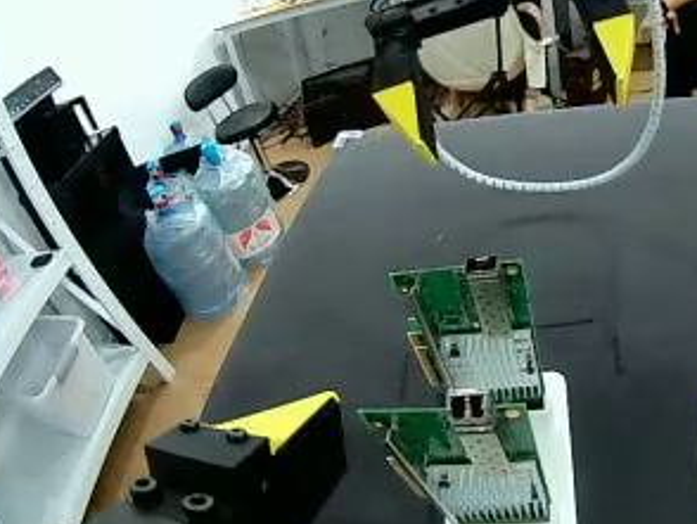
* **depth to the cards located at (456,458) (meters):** 0.200
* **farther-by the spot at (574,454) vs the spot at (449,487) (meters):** 0.068
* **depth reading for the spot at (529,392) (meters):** 0.276
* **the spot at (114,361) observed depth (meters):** 1.561
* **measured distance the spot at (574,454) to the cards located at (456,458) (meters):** 0.131
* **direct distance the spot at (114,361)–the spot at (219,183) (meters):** 0.718
